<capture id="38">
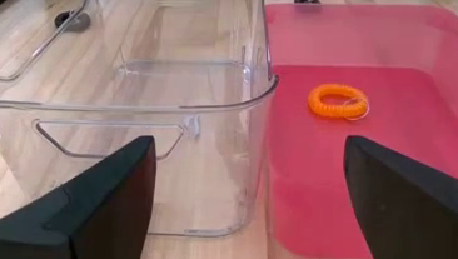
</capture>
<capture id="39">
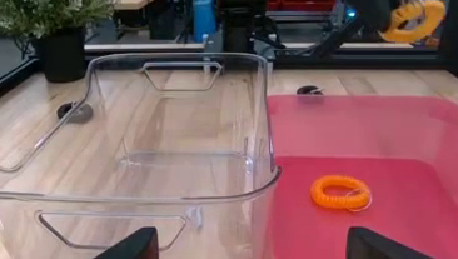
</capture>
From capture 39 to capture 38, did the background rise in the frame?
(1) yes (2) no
(1) yes
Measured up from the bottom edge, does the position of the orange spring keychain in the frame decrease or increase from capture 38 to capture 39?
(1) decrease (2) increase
(1) decrease
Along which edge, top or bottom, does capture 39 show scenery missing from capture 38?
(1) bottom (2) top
(2) top
